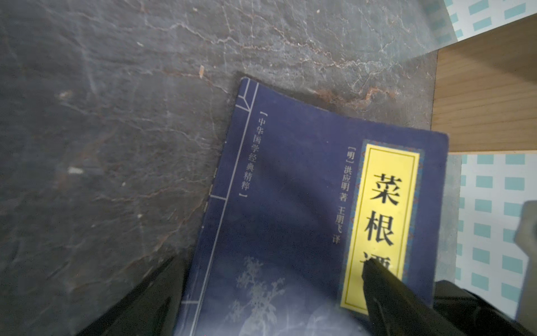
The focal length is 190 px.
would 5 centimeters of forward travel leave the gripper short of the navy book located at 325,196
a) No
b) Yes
a)
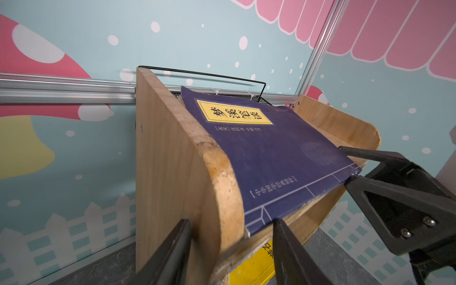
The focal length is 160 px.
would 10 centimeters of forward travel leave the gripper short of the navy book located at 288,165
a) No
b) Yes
a)
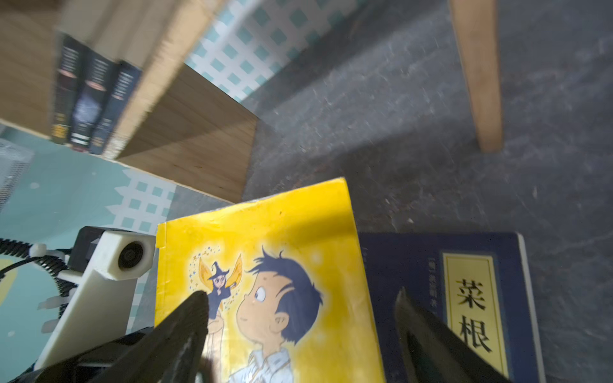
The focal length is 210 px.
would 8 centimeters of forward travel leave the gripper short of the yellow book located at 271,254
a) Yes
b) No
b)
